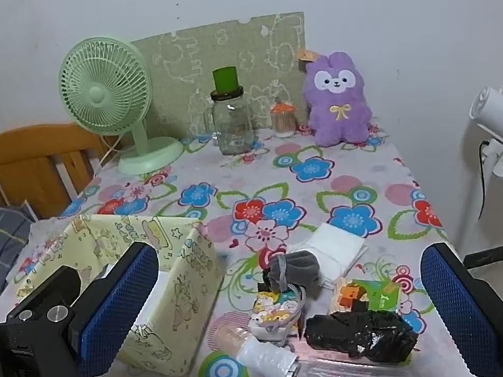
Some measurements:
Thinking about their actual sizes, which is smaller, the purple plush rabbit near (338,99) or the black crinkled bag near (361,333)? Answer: black crinkled bag
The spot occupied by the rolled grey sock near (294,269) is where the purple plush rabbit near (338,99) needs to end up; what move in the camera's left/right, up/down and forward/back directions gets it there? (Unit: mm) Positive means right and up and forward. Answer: -100, -235, -355
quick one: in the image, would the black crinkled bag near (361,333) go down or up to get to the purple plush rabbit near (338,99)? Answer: up
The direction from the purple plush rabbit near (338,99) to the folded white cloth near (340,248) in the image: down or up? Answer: down
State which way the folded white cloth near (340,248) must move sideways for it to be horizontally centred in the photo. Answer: left
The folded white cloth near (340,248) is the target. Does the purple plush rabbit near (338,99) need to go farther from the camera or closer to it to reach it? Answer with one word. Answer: closer
